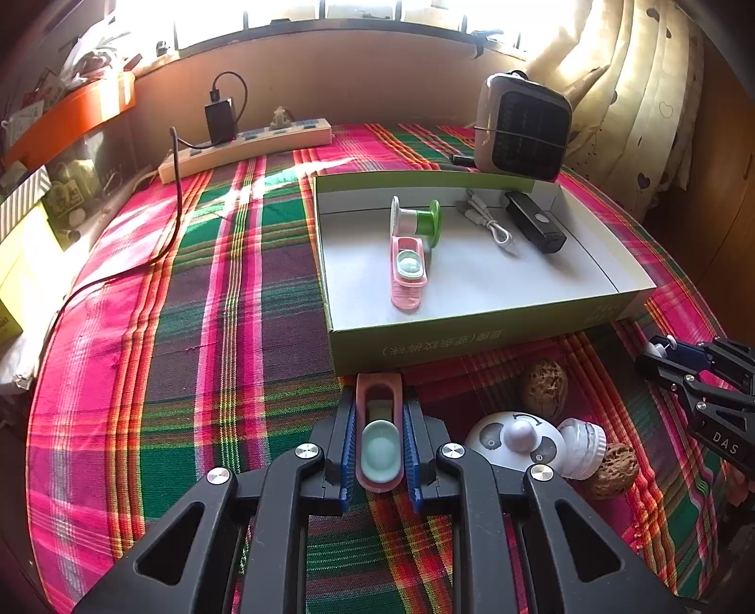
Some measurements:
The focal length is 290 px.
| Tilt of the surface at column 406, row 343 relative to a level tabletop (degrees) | 89 |
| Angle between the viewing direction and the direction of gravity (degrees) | 41 |
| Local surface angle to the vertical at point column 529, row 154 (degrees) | 6 |
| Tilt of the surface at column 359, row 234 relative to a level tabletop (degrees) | 2 |
